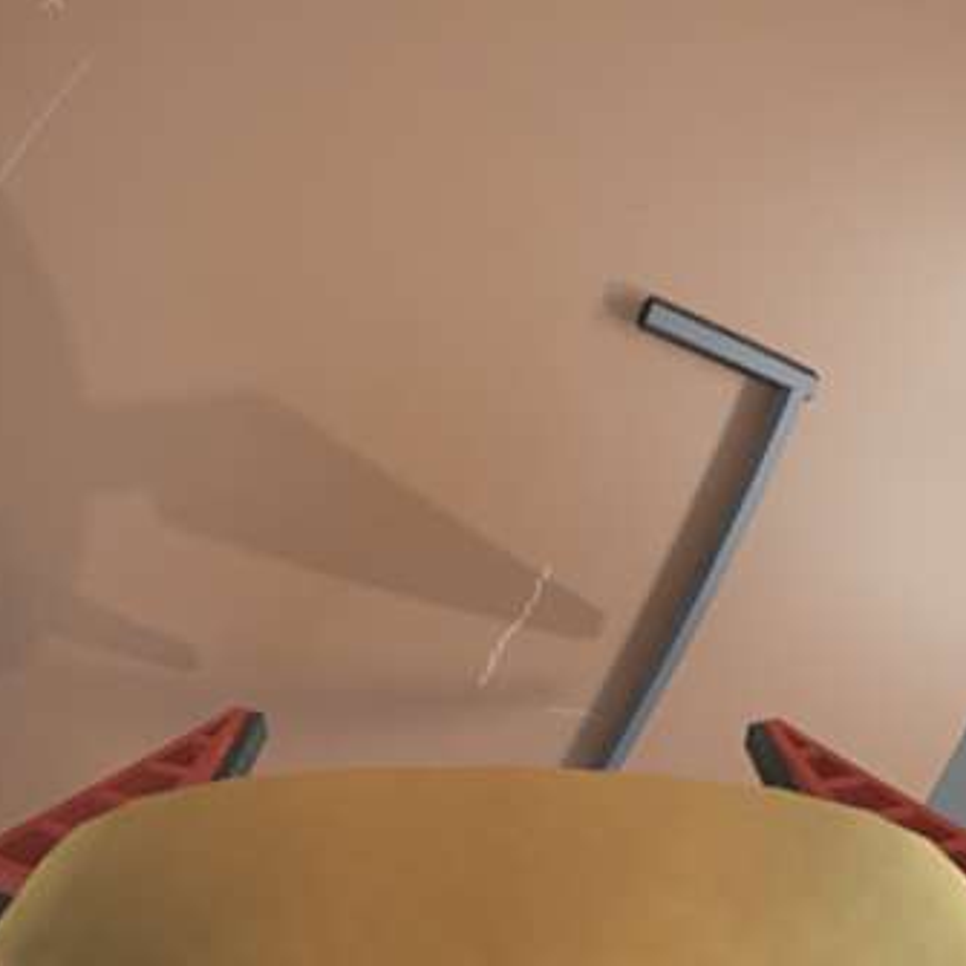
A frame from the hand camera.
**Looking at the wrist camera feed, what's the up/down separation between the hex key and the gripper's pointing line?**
Approximately 3.0 cm up.

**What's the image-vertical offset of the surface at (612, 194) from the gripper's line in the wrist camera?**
That's 7.5 cm up, gripper frame.

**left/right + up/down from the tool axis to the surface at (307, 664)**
Move 3.1 cm to the left and 0.6 cm up.

